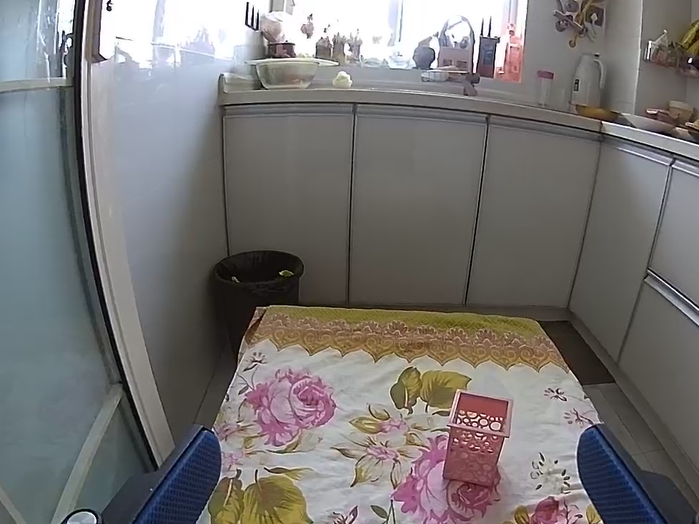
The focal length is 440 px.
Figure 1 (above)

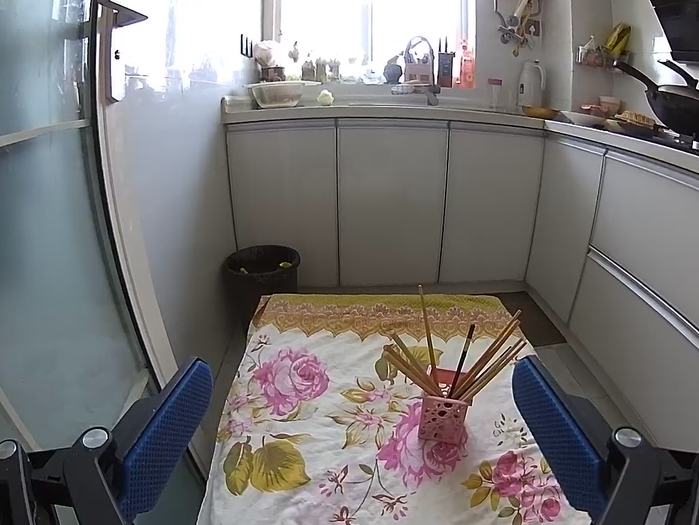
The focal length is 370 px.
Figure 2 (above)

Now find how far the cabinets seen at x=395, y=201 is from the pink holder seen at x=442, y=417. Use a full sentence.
The distance separating the pink holder seen at x=442, y=417 and the cabinets seen at x=395, y=201 is roughly 95.7 centimetres.

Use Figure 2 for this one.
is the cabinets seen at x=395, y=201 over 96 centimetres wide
No.

